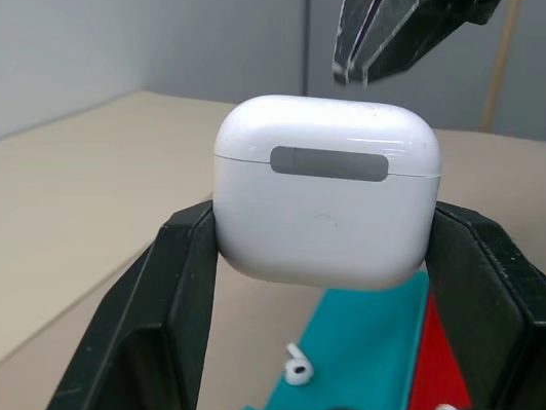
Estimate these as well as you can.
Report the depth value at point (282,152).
0.085 m
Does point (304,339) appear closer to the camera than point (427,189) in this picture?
No
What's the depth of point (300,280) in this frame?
0.095 m
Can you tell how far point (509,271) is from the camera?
0.066 m
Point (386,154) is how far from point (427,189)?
0.012 m
